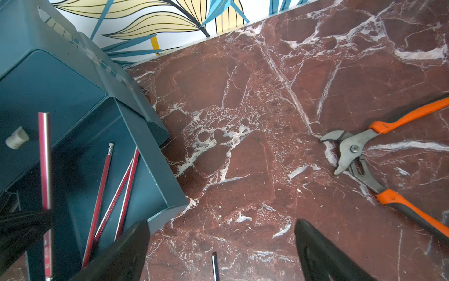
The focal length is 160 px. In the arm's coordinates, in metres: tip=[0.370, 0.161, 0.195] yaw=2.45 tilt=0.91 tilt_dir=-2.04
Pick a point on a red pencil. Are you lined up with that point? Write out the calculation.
Red pencil: pixel (86, 256)
Spot straight below the gripper: (251, 219)
Gap right in the picture ≈ -0.225 m
Gap up in the picture ≈ -0.047 m
Picture right, in the arm's axes = (cos(yaw), sin(yaw)) = (cos(2.45), sin(2.45)) = (-0.770, 0.638)
Picture up, in the arm's axes = (-sin(yaw), cos(yaw)) = (-0.638, -0.770)
Move = gap right × picture right + gap up × picture up = -0.225 × (-0.770, 0.638) + (-0.047) × (-0.638, -0.770) = (0.203, -0.107) m
Goal = tip + move = (0.370, 0.161) + (0.203, -0.107) = (0.573, 0.054) m
Length of the move = √(0.203² + (-0.107)²) = 0.229 m
Lined up (within 0.02 m)? 0.229 ≥ 0.02, so no
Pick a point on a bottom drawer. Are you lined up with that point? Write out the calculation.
Bottom drawer: pixel (113, 126)
Spot straight below the gripper: (251, 219)
Gap right in the picture ≈ -0.228 m
Gap up in the picture ≈ 0.139 m
Picture right, in the arm's axes = (cos(yaw), sin(yaw)) = (cos(2.45), sin(2.45)) = (-0.770, 0.638)
Picture up, in the arm's axes = (-sin(yaw), cos(yaw)) = (-0.638, -0.770)
Move = gap right × picture right + gap up × picture up = -0.228 × (-0.770, 0.638) + 0.139 × (-0.638, -0.770) = (0.087, -0.252) m
Goal = tip + move = (0.370, 0.161) + (0.087, -0.252) = (0.457, -0.091) m
Length of the move = √(0.087² + (-0.252)²) = 0.267 m
Lined up (within 0.02 m)? 0.267 ≥ 0.02, so no
